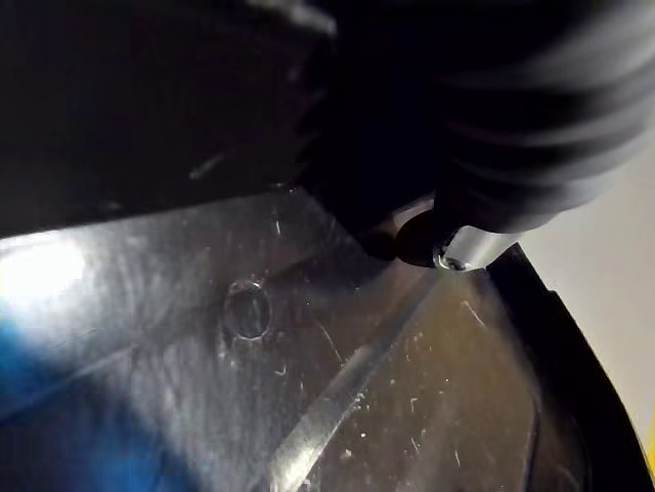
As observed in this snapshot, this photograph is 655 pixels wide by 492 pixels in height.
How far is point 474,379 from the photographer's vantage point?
0.453 ft

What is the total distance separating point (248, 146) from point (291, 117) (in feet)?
0.040

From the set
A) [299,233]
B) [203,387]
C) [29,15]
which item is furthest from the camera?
[299,233]

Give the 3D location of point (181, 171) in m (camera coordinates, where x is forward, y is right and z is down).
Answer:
(0.068, -0.034, -0.018)

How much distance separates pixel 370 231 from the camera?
116 mm

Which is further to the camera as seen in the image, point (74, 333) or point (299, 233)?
point (299, 233)

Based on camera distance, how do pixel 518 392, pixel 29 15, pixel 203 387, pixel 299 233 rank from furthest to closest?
pixel 518 392 → pixel 299 233 → pixel 203 387 → pixel 29 15

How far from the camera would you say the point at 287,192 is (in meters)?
0.093

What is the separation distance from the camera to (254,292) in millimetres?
80

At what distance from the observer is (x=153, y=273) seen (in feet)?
0.219

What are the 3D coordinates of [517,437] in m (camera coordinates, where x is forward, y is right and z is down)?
(0.149, 0.088, 0.087)

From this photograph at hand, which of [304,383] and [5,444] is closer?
[5,444]

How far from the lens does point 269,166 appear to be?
0.268 feet

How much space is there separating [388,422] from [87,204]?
9.6 centimetres

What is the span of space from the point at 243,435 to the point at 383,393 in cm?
4.6

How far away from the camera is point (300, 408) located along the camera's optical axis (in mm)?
80

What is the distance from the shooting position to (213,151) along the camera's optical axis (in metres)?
0.069

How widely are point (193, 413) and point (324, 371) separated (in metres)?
0.035

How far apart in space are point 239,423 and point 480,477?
10.5 cm

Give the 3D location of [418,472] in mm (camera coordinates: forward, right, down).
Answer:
(98, 26, 68)

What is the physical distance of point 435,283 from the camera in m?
0.139

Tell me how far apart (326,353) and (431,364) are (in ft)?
0.172

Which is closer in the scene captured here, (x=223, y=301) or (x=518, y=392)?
(x=223, y=301)
